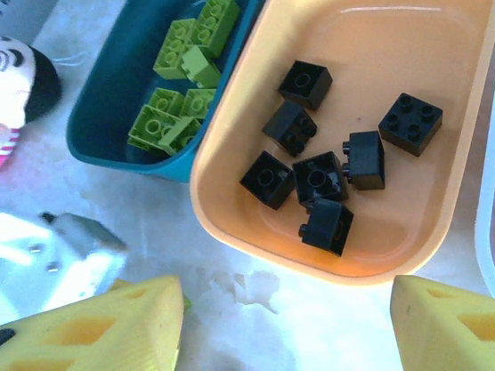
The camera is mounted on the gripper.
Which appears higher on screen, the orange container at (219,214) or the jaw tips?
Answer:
In the camera image, the orange container at (219,214) appears higher than the jaw tips.
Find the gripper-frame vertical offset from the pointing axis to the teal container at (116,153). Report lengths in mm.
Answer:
The up/down offset of the teal container at (116,153) from the tool axis, in gripper coordinates, is 71 millimetres down.
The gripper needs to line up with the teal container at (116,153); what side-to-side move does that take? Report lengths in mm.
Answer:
The arm's lateral step to align the jaws with the teal container at (116,153) is 167 millimetres left.
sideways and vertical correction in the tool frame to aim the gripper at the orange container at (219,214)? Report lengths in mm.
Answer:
To line the gripper up with the orange container at (219,214) in its own frame, it should move 44 millimetres left and 63 millimetres down.
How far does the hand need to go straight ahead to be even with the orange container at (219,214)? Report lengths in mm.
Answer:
The orange container at (219,214) lies ahead of the gripper tips, along the gripper axis, by 129 millimetres.
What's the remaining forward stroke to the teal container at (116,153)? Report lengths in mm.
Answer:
The along-axis distance from the fingertips to the teal container at (116,153) works out to 246 millimetres.
